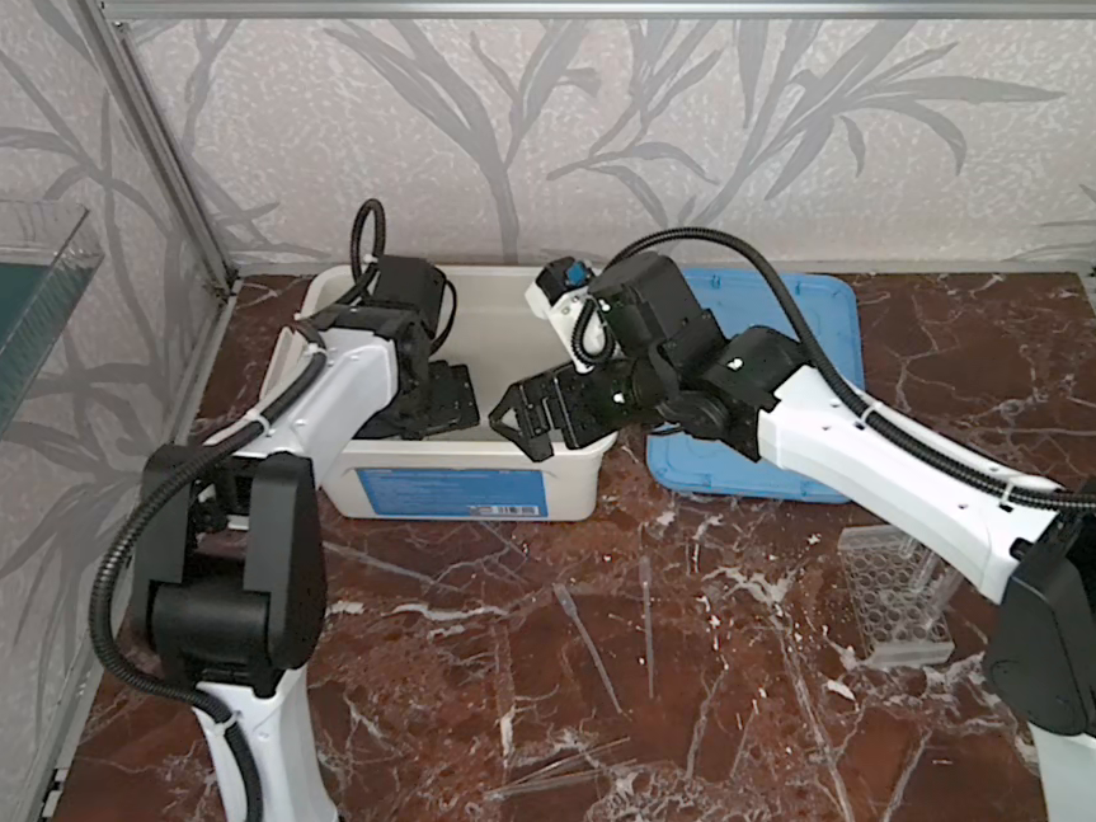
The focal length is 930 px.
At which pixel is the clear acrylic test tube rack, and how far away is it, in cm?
(880, 565), 94.0 cm
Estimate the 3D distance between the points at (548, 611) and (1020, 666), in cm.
51.7
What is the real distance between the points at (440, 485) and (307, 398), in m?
0.345
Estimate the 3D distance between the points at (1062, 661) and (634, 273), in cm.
35.4
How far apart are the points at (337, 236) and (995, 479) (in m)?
0.955
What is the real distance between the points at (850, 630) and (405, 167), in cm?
74.5
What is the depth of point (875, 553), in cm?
96.4
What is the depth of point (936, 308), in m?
1.208
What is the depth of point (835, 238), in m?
1.257
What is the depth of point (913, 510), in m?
0.555
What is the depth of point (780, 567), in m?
0.970
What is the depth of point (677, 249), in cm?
126.3
